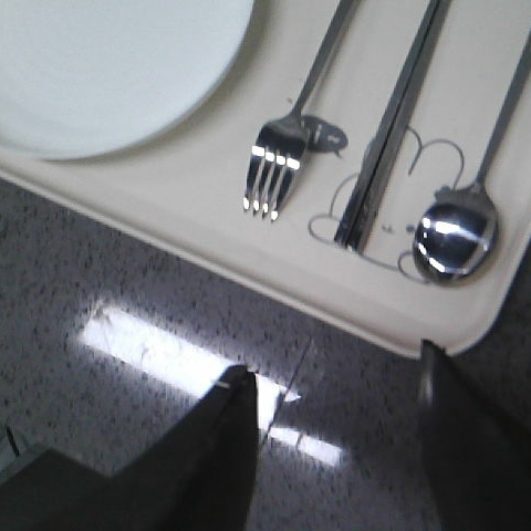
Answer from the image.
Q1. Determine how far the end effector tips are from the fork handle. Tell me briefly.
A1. Around 22.6 cm, I'd say.

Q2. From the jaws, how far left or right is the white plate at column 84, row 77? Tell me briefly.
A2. Should be 13.3 cm left.

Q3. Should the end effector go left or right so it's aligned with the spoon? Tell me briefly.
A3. For the spoon, it's right.

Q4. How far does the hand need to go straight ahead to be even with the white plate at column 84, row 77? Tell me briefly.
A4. The white plate at column 84, row 77 is 20.1 cm ahead.

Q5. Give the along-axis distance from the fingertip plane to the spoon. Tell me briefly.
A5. 13.9 cm or so.

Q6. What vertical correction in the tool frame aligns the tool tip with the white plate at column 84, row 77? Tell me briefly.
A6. That's 5.6 cm up, gripper frame.

